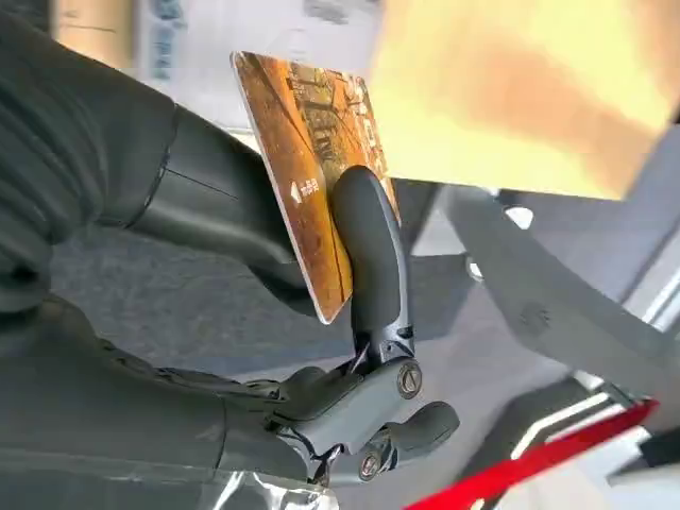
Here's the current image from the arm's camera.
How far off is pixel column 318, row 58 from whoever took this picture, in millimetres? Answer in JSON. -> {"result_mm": 252}
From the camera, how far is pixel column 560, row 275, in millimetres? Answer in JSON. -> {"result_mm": 1303}
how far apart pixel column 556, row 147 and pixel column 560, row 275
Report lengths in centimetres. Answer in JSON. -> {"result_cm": 96.8}
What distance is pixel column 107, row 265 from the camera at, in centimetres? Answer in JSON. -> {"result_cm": 114.2}
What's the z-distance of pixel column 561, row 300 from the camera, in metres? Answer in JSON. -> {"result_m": 1.202}
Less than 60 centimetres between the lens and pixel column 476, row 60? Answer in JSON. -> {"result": true}
